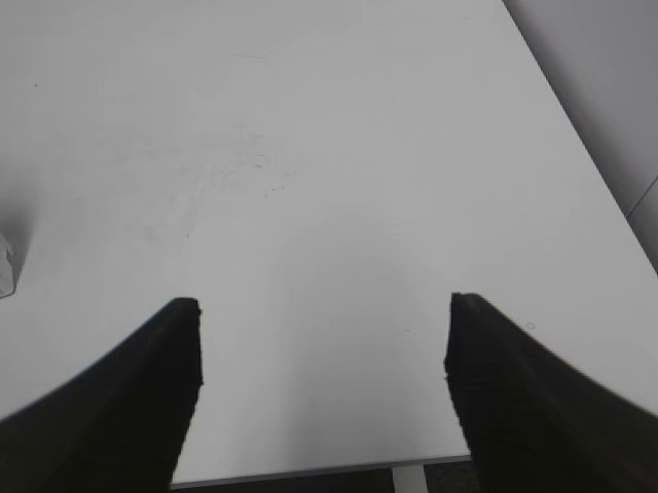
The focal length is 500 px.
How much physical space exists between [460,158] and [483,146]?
0.104 feet

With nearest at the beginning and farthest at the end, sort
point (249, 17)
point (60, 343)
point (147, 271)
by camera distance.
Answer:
point (60, 343)
point (147, 271)
point (249, 17)

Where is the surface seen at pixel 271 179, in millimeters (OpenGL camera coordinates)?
(-56, 46, -472)

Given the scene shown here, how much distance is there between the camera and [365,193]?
0.464 m

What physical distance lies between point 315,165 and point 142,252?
0.174 meters

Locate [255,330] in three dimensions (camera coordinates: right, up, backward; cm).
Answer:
(-5.7, -7.7, -37.9)

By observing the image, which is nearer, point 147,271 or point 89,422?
point 89,422

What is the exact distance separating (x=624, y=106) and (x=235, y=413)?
460 millimetres

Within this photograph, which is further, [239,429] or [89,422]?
[239,429]

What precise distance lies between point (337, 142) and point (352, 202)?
80 millimetres

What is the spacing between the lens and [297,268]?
41.3 centimetres

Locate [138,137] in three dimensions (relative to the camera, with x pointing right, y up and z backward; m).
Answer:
(-0.191, 0.090, -0.502)

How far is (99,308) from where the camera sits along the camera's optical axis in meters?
0.387

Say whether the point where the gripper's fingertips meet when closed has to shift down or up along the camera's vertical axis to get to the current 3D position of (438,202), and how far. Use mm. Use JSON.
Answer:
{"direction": "up", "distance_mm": 48}

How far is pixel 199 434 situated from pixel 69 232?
211 millimetres

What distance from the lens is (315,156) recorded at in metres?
0.492

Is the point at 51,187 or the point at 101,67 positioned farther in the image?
the point at 101,67

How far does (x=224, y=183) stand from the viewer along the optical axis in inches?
18.41

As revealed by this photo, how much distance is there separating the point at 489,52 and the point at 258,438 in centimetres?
50.0

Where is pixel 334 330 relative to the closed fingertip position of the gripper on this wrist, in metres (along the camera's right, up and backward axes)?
(0.004, -0.052, -0.259)

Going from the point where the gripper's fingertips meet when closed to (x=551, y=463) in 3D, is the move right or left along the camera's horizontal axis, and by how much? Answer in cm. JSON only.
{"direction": "right", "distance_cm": 3.2}

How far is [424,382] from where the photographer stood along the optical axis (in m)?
0.358

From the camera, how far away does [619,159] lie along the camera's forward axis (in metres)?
0.516

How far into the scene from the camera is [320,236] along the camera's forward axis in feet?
1.421

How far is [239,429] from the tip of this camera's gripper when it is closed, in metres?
0.248

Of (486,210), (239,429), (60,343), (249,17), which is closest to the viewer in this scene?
(239,429)

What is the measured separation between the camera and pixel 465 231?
440mm
